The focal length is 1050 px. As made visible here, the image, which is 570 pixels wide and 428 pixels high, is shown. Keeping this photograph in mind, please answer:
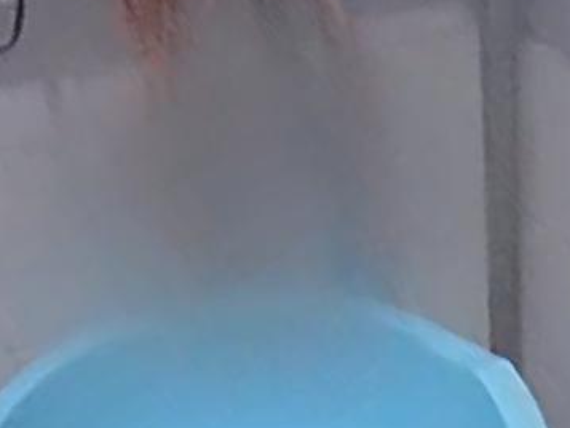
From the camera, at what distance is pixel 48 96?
758 mm

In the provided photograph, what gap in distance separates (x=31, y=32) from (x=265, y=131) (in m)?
0.192

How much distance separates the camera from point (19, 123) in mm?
759

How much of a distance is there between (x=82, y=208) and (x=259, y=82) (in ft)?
0.539

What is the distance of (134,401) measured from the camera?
0.709 meters

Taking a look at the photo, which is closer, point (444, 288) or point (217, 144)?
point (217, 144)

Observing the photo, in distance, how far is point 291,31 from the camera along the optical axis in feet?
2.432

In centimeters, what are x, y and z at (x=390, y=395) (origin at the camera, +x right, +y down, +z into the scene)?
(7.2, 12.4, 70.8)

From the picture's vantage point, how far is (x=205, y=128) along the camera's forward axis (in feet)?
2.610

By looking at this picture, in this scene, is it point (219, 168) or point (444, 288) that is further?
point (444, 288)

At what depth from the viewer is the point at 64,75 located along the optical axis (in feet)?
2.477

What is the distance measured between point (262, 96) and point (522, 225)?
0.257 m

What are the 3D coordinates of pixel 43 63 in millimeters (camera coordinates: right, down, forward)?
(-166, -103, 739)

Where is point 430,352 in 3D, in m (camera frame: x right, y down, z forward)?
(0.096, 0.091, 0.688)

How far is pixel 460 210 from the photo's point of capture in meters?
0.887

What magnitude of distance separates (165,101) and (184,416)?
23.0 cm

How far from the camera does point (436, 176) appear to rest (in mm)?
870

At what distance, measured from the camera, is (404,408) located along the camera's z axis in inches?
27.85

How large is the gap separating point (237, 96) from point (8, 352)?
26.2cm

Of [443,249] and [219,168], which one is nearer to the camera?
[219,168]

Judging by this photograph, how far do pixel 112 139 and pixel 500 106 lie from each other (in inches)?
11.81
